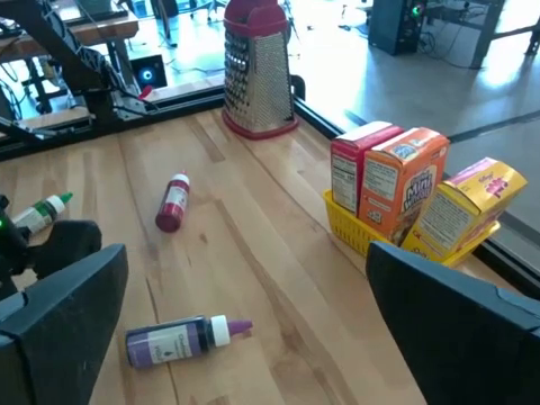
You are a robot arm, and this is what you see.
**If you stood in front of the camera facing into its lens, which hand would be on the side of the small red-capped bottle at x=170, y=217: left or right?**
right

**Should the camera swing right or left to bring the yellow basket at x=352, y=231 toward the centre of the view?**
right

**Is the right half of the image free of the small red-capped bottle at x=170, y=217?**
yes

